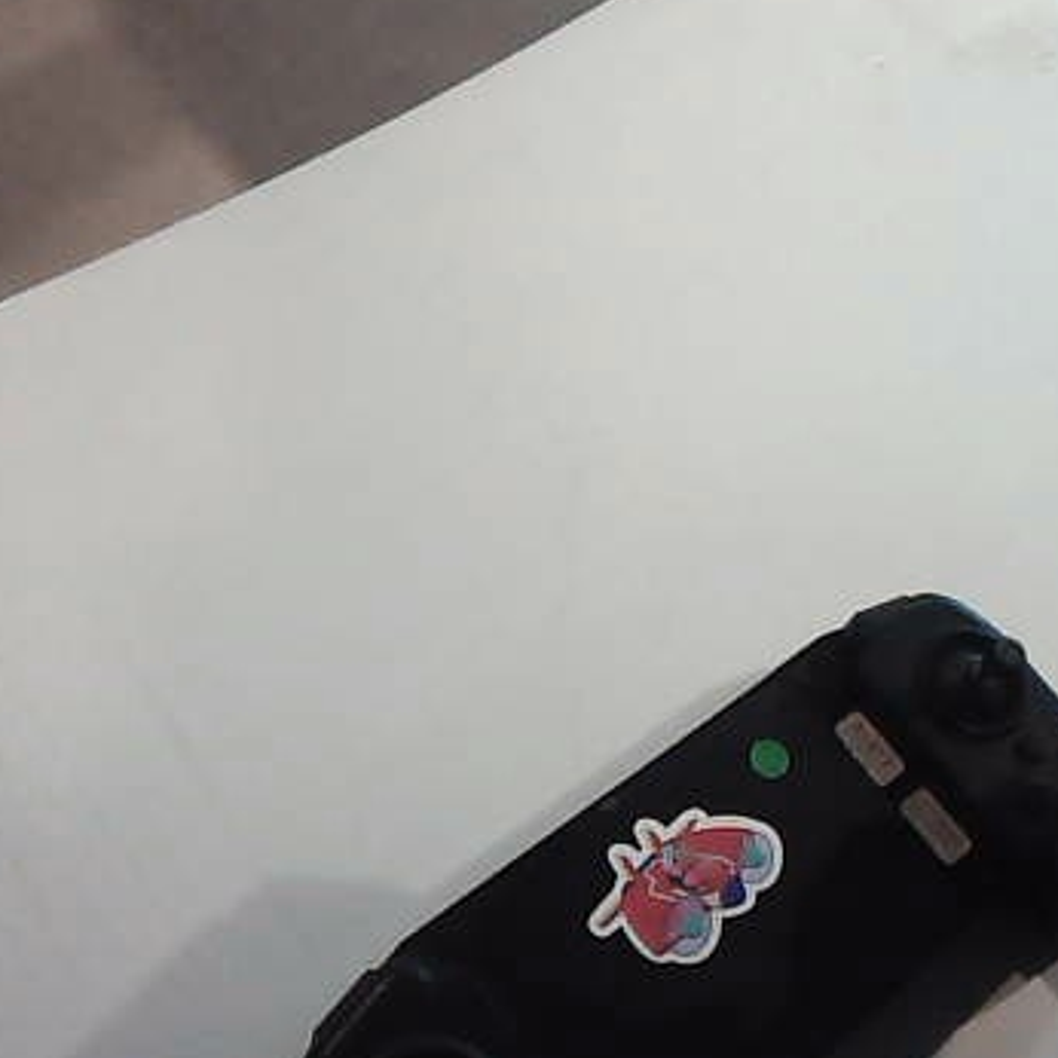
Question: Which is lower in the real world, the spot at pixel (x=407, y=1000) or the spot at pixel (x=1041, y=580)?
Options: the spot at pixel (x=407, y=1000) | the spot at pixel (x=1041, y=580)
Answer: the spot at pixel (x=1041, y=580)

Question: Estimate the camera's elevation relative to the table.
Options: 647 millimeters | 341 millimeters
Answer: 341 millimeters

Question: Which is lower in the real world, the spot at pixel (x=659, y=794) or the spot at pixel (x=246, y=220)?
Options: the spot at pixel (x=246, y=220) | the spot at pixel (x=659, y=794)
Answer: the spot at pixel (x=246, y=220)

